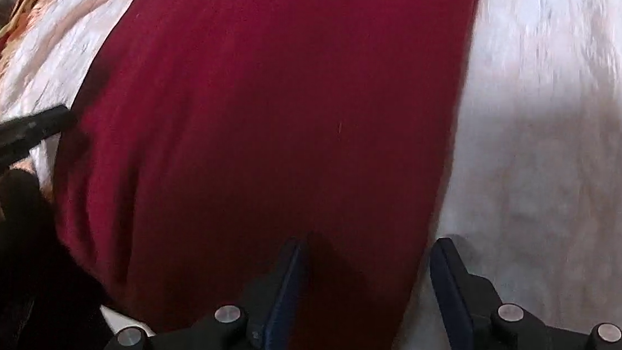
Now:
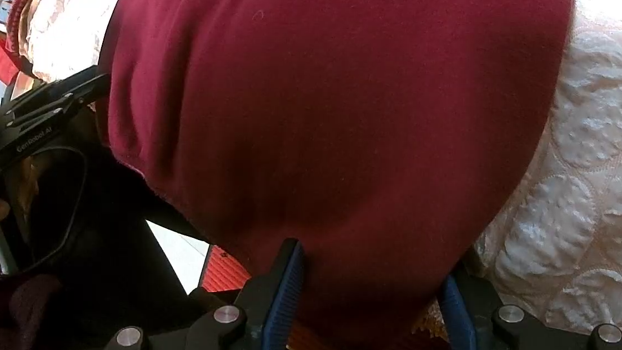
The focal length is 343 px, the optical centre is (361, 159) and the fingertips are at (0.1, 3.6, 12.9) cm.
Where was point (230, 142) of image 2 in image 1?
[177, 265]
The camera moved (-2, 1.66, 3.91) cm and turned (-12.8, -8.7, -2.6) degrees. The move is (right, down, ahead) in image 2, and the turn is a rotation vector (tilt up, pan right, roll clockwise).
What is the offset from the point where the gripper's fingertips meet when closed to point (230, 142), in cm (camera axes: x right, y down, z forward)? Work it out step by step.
Same point in image 1: (177, 265)
Lens distortion: too large to triangulate
Estimated depth ≈ 14.7 cm
Right of the camera ≈ -5.9 cm
Down from the camera ≈ -0.8 cm
From the fingertips = (right, down, depth) - fingertips = (-5.9, -0.8, 14.7) - (0.1, 3.6, 12.9) = (-6.0, -4.4, 1.8) cm
If I closed now, would that point be between the fingertips? no
